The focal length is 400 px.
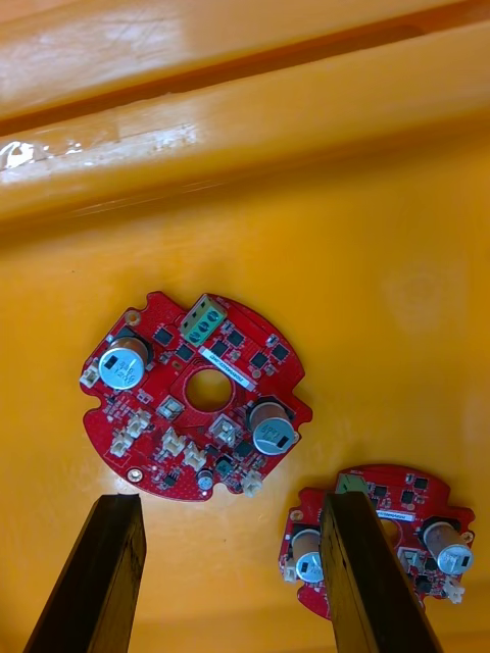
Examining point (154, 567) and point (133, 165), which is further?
point (154, 567)

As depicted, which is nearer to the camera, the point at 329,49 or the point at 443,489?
the point at 329,49

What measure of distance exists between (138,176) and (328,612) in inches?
8.47

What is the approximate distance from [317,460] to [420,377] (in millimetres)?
59

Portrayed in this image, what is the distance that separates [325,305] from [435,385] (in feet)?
0.200

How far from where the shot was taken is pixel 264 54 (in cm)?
13.0

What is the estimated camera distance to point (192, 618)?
0.738ft

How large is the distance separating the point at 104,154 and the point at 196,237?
0.141 feet

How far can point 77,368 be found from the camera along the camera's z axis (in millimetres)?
171

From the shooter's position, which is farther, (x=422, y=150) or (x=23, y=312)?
(x=23, y=312)

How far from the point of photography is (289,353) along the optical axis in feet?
0.539

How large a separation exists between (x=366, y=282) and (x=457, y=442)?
89mm

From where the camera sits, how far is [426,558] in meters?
0.191

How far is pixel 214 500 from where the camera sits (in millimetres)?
194

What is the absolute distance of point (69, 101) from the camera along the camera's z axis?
0.136 meters

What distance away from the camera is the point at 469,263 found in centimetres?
15.2

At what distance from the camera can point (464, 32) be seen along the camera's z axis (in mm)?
126

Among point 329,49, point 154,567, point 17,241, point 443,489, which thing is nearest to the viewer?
point 329,49

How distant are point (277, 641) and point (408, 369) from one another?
18.4 cm

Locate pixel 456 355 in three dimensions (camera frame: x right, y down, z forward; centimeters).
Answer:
(9.2, 1.6, 16.5)

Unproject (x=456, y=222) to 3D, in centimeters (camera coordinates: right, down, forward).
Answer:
(8.2, -3.5, 14.7)

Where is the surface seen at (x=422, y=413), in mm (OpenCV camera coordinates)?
(82, 43, 175)

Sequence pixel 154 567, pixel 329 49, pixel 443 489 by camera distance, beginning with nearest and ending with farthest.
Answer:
pixel 329 49, pixel 443 489, pixel 154 567
